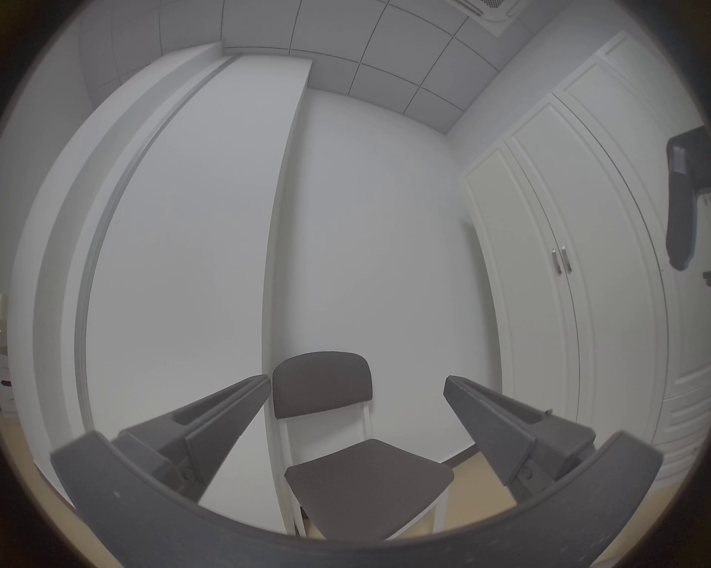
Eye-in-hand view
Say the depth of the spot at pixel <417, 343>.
Looks like 89.2 centimetres.
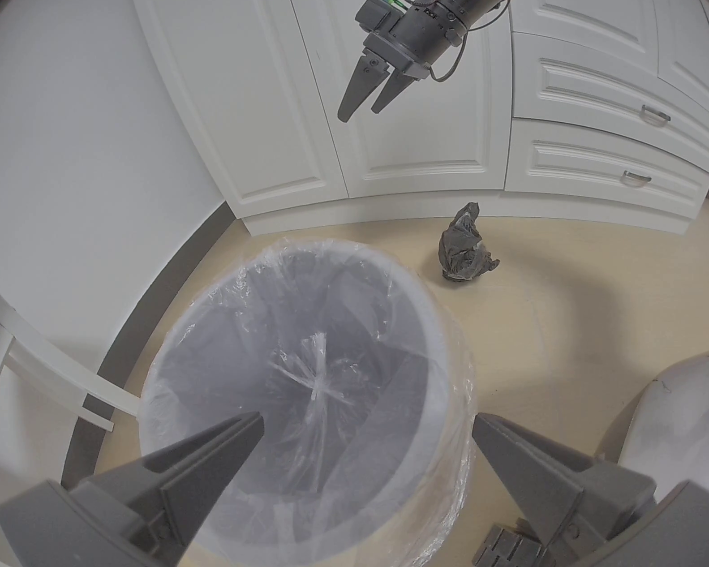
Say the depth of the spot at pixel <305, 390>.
Looks like 24.1 centimetres.
